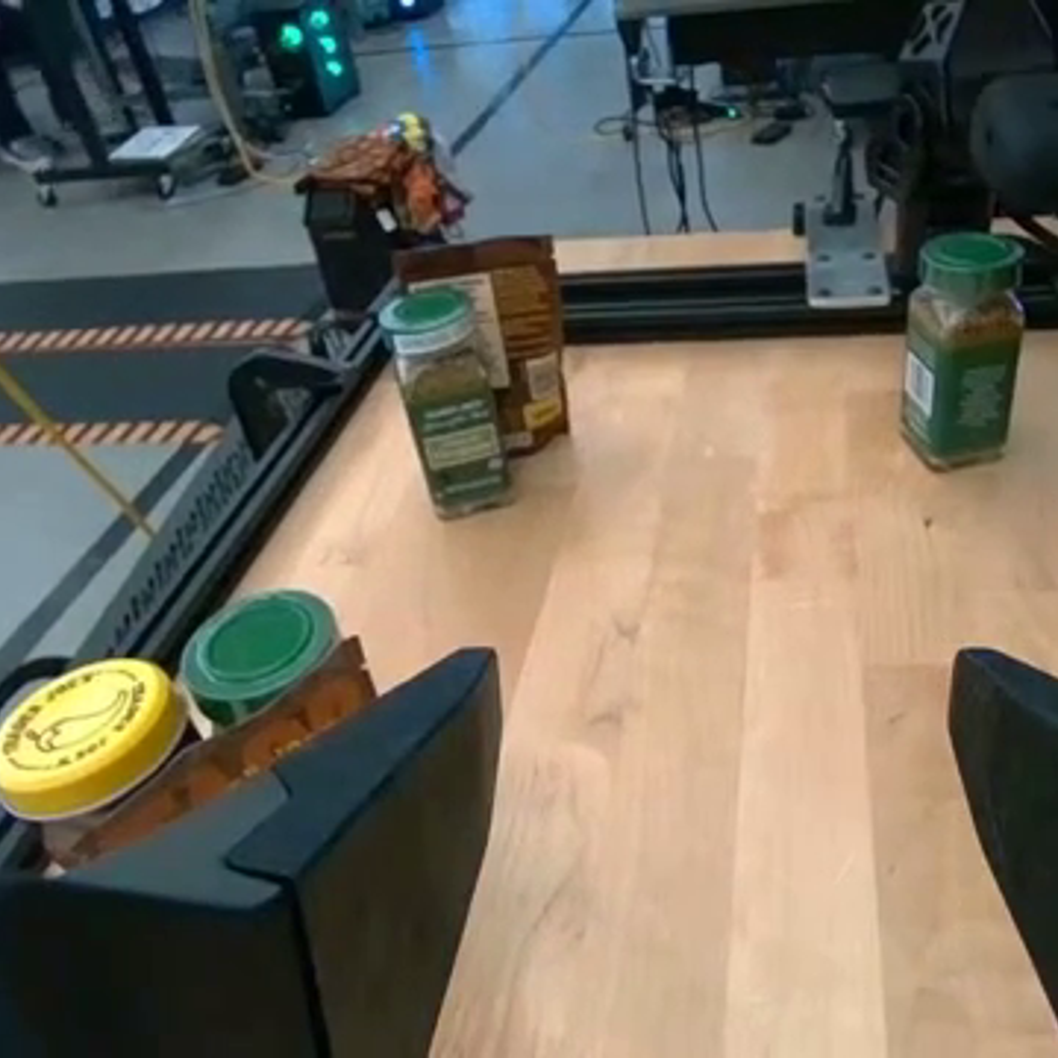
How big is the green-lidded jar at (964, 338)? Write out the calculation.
True span ≈ 11.2 cm
Edge pixels: (958, 467), (970, 232)
Span in pixels = √((970 − 958)² + (467 − 232)²) = 235 px
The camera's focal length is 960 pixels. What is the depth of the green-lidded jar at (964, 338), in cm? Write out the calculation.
Distance = focal length × true span ÷ span in pixels = 960 × 11.2 ÷ 235 = 45.8 cm
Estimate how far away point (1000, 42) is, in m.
0.479
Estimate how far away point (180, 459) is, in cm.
214.7
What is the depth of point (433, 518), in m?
0.495
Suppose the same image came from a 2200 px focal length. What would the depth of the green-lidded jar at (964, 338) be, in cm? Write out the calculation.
Distance = focal length × true span ÷ span in pixels = 2200 × 11.2 ÷ 235 = 104.9 cm
